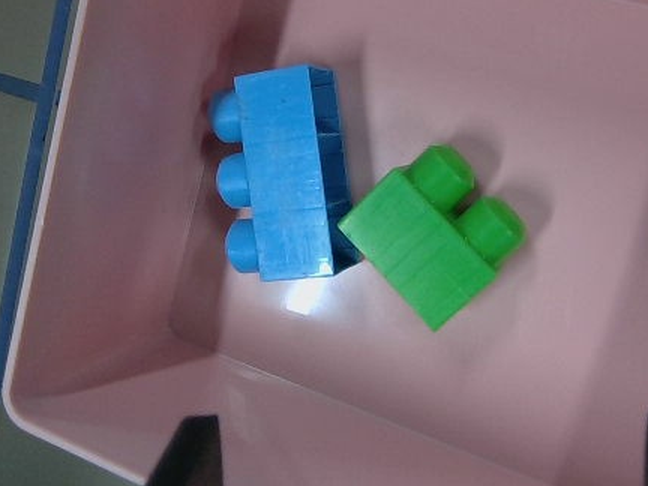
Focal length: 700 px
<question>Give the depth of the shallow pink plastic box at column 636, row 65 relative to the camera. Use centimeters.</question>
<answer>29.9 cm.</answer>
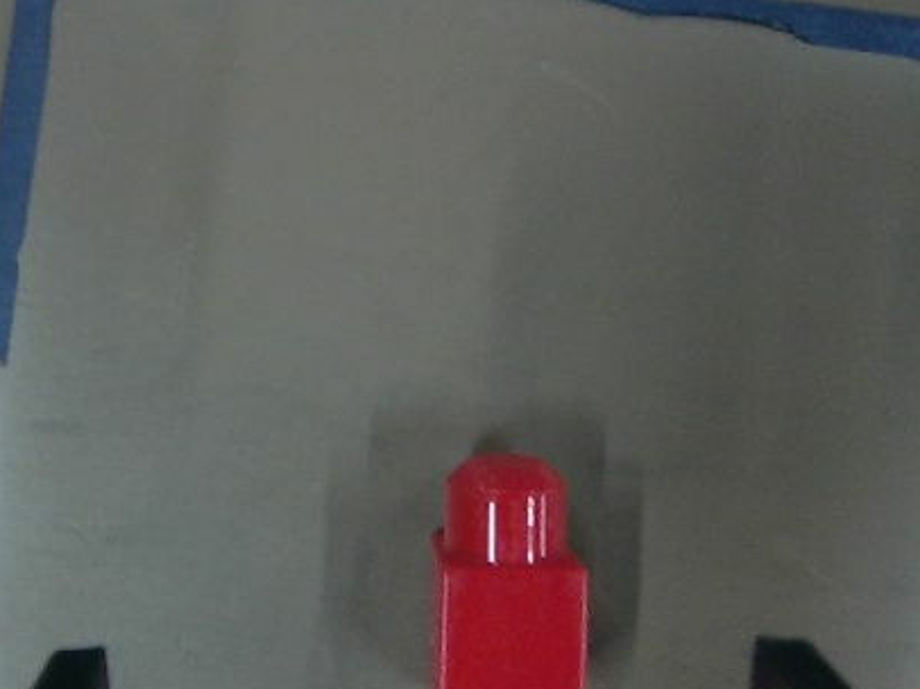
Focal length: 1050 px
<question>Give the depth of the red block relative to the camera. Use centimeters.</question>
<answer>22.1 cm.</answer>
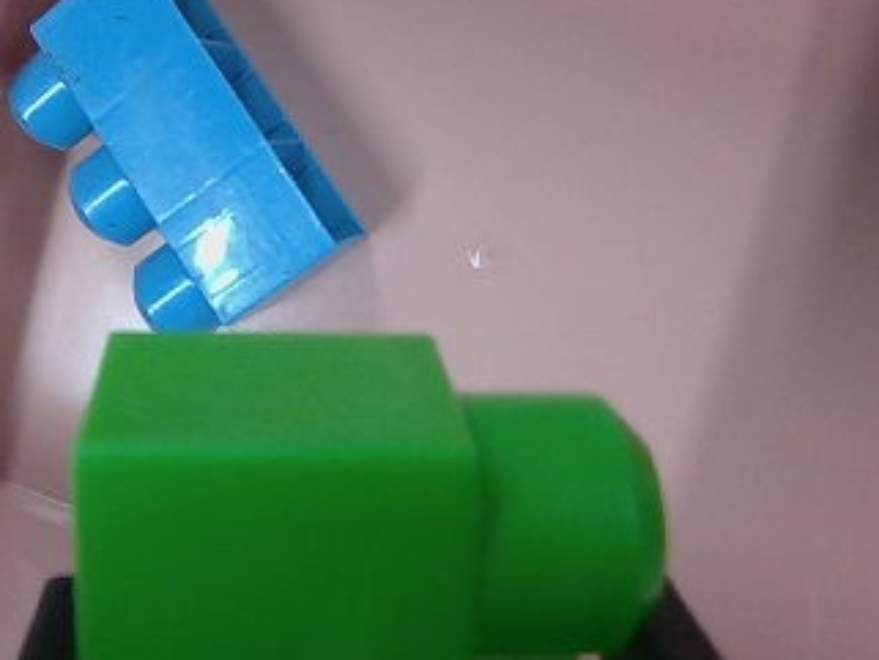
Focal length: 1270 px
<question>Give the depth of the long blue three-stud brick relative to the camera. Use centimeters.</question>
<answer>32.0 cm.</answer>
